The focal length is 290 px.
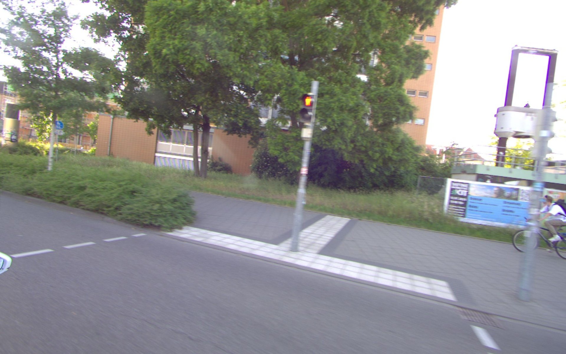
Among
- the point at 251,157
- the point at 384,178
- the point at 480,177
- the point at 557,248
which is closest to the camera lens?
the point at 557,248

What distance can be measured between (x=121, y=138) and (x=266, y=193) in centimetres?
2244

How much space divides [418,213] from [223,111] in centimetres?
909

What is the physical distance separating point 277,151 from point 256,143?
81.8 inches

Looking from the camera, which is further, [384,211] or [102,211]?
[384,211]

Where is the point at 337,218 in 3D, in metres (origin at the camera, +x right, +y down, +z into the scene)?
(1.99, 1.22, 10.98)

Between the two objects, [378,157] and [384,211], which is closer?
[384,211]

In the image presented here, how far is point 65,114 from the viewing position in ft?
27.3

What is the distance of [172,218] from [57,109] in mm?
5270

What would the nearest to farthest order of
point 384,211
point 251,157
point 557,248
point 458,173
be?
point 557,248
point 384,211
point 458,173
point 251,157

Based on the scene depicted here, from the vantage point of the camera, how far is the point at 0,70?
848cm

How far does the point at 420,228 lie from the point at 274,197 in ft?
20.6

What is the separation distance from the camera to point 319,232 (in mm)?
8308

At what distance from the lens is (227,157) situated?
2835cm

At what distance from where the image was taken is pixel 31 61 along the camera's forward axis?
7.85 meters

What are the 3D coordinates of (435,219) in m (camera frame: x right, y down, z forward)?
(5.96, 1.33, 11.45)

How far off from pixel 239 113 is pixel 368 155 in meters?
6.62

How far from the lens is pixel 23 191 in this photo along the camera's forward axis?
8548 millimetres

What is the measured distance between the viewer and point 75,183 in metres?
7.65

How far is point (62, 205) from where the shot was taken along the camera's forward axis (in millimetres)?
7707

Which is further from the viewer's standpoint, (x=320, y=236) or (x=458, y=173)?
(x=458, y=173)

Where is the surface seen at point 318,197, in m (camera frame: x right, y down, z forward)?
(1.51, 0.54, 12.95)

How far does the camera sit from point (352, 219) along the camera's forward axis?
36.2ft
